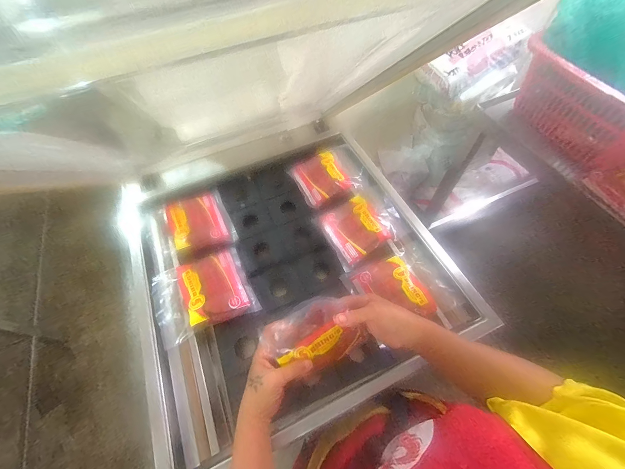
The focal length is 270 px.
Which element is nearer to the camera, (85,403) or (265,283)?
(265,283)

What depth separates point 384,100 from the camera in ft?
4.178

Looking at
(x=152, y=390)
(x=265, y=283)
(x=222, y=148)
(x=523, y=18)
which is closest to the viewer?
(x=152, y=390)

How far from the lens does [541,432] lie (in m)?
0.222

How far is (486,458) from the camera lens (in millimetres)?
214

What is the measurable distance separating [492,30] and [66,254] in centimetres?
218.8

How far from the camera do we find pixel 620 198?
0.596 metres

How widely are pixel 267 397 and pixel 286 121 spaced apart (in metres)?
0.586

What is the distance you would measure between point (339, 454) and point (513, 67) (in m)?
1.363

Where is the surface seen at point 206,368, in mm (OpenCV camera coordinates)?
(-196, 248, 501)

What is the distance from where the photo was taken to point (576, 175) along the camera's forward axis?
61.8 centimetres

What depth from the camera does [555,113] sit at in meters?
0.651

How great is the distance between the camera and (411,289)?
1.602 ft

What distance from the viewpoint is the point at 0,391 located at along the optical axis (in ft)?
4.013

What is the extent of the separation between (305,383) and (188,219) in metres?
0.405

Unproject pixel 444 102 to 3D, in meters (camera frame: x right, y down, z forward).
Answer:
(0.535, -0.537, 1.099)

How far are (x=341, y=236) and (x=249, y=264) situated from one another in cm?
20.3

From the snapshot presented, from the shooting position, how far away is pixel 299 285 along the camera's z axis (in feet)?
1.811

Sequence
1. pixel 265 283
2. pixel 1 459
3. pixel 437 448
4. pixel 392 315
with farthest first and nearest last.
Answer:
pixel 1 459, pixel 265 283, pixel 392 315, pixel 437 448

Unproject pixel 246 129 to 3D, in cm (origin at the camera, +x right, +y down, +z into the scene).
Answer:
(-16.3, -26.1, 67.1)

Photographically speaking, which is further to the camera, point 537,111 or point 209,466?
point 537,111

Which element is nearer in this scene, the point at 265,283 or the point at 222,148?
the point at 265,283

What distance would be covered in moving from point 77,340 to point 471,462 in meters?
1.692
